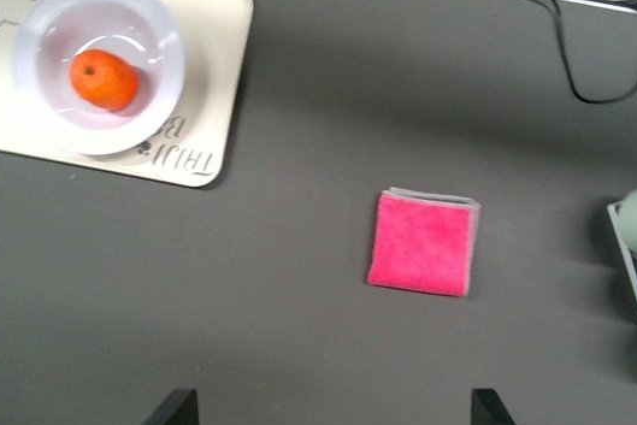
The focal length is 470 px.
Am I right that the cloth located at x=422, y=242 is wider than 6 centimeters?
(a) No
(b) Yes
b
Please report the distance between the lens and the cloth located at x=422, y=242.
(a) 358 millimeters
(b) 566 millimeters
b
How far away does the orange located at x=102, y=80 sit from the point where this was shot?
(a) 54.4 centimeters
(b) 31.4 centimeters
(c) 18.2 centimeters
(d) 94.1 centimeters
a
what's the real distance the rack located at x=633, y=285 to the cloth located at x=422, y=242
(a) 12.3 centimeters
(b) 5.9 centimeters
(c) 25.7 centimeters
c
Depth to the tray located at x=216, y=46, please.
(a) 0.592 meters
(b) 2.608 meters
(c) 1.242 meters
a
